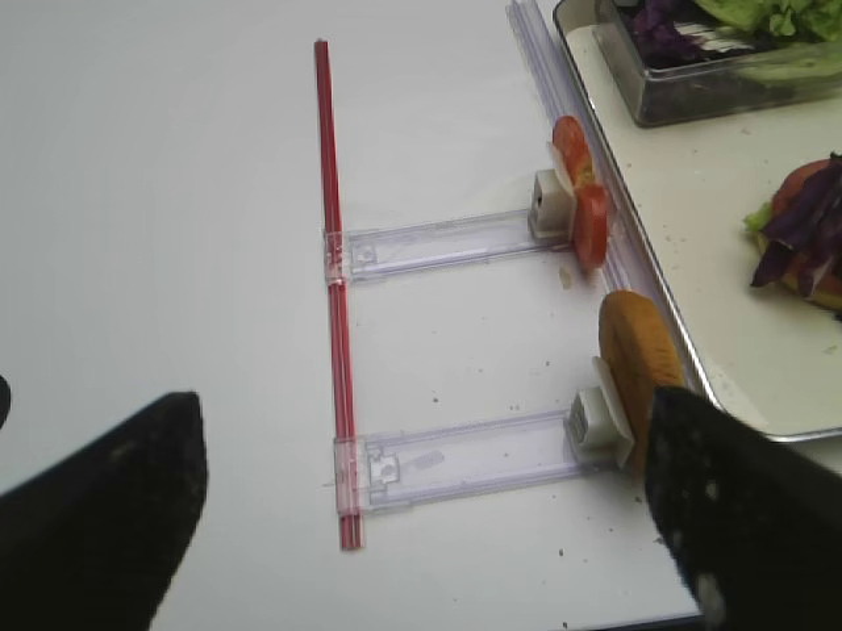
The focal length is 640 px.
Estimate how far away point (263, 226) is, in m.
0.43
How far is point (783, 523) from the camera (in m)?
0.08
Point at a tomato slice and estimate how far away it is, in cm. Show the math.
Location: (592, 197)
Edges: (588, 271), (592, 184)
Span in the image = sqrt((592 - 588)^2 + (271 - 184)^2) = 87 px
Real span ≈ 4.8 cm
Depth = focal length * real span / span in the image = 640 * 4.8 / 87 = 35.3 cm
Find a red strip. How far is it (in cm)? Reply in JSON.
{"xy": [337, 292], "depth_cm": 39.6}
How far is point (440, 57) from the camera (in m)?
0.51
